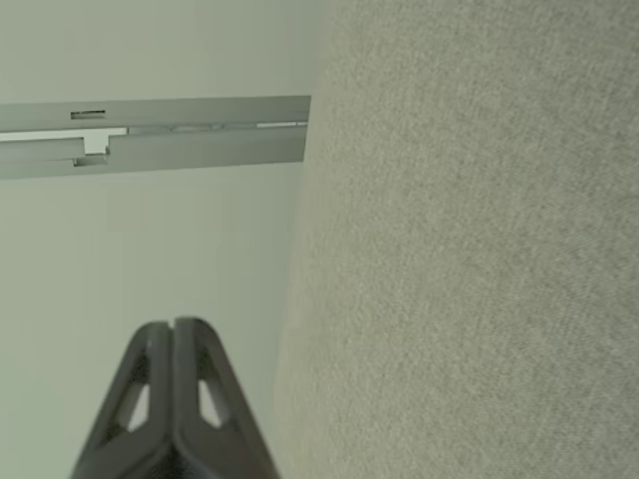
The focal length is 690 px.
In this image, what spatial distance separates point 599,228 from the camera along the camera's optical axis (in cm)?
17.9

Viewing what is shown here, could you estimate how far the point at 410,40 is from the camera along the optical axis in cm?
26.5

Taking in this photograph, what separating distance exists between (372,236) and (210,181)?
1.423 feet

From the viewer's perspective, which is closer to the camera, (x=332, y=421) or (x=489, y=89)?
(x=489, y=89)

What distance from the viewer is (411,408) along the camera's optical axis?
0.867 ft

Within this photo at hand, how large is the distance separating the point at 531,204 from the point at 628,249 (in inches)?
1.32

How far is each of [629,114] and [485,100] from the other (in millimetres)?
54

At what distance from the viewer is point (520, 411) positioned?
8.15 inches

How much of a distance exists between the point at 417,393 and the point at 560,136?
10.9 centimetres

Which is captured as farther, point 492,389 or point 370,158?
point 370,158

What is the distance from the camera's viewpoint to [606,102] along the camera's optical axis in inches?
6.94

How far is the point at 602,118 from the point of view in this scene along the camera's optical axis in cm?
17.8

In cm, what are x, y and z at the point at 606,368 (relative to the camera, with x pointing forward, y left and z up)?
(17.9, -6.5, -3.1)

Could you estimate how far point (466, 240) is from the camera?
230 millimetres

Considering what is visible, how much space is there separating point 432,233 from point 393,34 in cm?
8.1

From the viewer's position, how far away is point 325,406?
360mm

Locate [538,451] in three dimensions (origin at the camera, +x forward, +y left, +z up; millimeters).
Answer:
(199, -57, -57)

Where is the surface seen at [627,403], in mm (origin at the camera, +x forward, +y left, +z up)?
(172, -68, -37)

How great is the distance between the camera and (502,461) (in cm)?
21.4

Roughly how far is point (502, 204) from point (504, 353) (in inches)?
1.67
